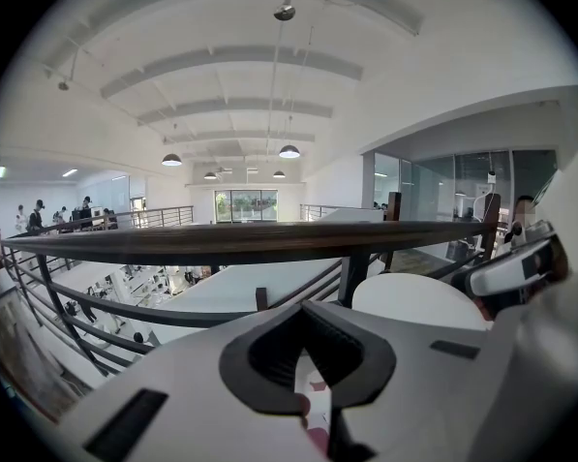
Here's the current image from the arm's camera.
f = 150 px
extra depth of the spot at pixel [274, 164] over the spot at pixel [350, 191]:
2.67 m
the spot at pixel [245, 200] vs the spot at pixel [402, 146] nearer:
The spot at pixel [402, 146]
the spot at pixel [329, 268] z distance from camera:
2.04 m
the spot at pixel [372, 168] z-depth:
2.91 m
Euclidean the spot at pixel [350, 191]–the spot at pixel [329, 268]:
2.27 m
